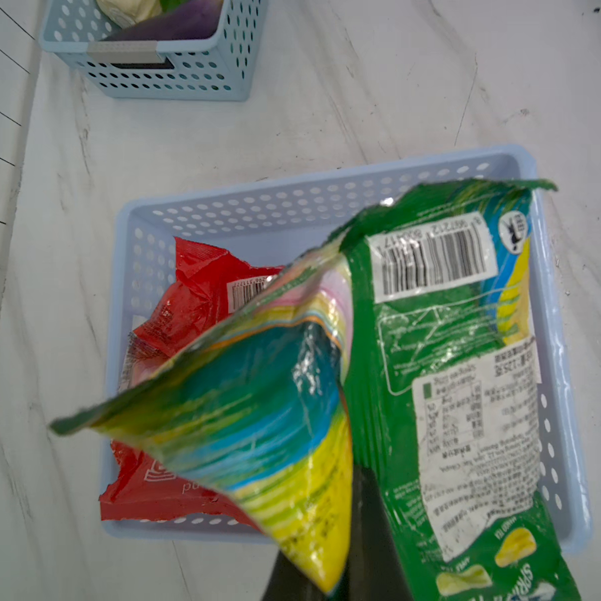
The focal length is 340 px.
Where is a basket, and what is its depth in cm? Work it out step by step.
Position in the image: (187, 69)
Opposite edges: (45, 50), (258, 50)
Span in pixels = 258 − 45 = 213 px
Actual span ≈ 21.6 cm
Distance from the camera = focal length × actual span ÷ span in pixels = 340 × 21.6 ÷ 213 = 34.5 cm
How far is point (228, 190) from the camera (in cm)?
26.9
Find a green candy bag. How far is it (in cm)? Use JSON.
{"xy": [444, 368], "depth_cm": 9.3}
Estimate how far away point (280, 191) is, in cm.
26.6
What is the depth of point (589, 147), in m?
0.309
